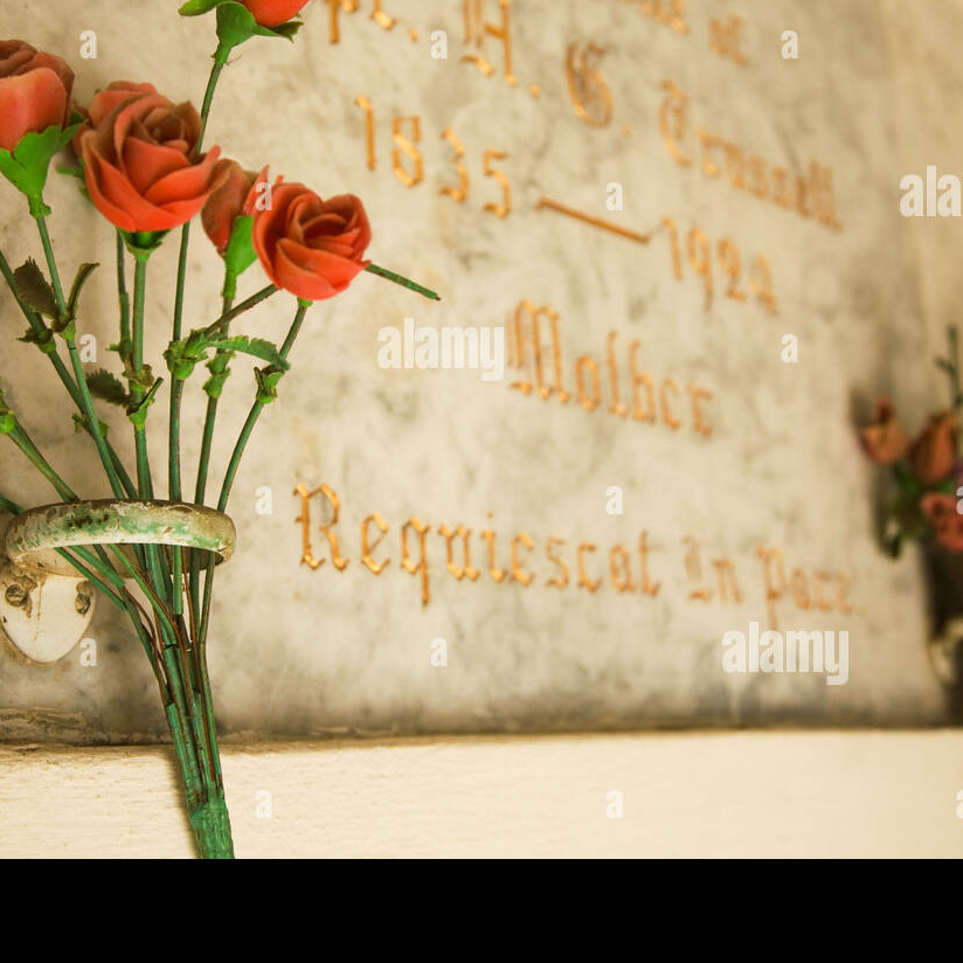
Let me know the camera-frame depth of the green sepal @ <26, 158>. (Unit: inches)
25.2 inches
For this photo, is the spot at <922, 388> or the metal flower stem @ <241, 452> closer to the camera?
the metal flower stem @ <241, 452>
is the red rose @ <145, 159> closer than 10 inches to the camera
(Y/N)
N
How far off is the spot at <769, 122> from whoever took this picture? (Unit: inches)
43.8 inches
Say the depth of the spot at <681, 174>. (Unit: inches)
40.3 inches
